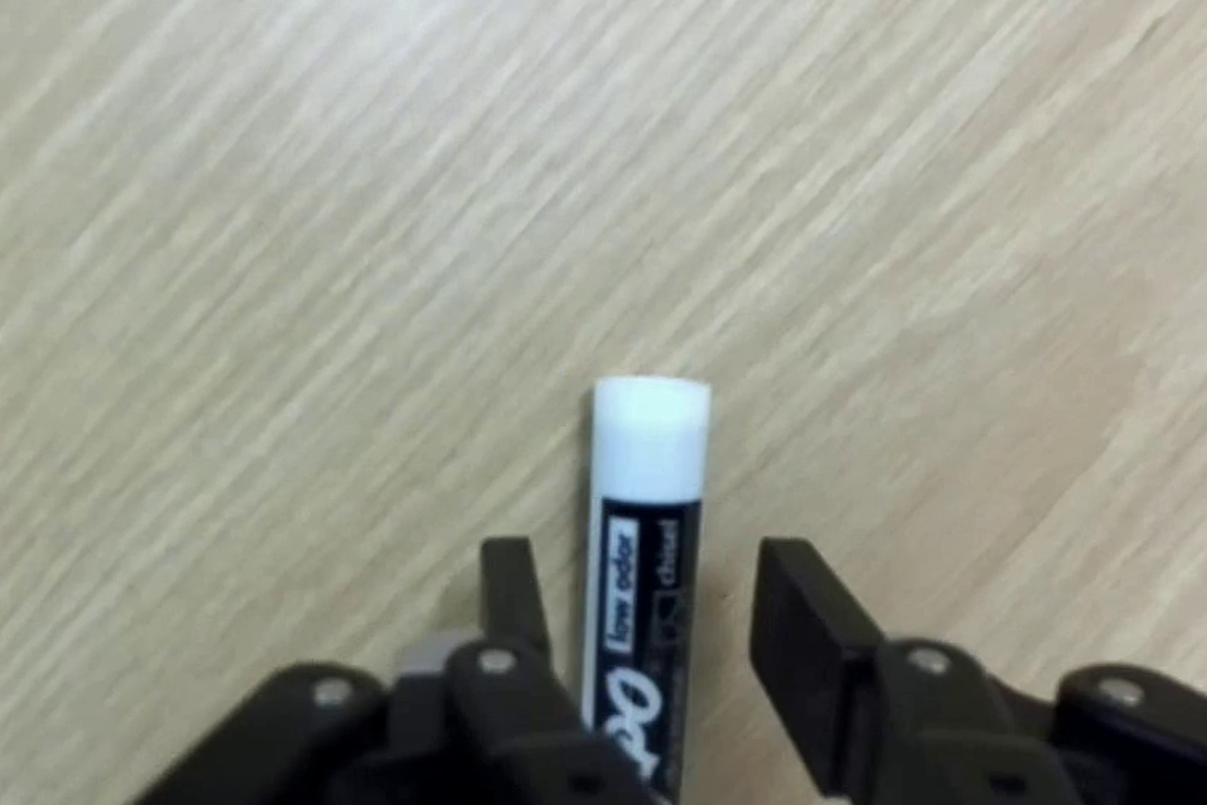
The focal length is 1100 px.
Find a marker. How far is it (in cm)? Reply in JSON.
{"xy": [650, 409], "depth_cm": 17.3}
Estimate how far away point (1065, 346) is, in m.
0.189
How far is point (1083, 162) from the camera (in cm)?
18.3
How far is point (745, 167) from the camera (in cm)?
17.9
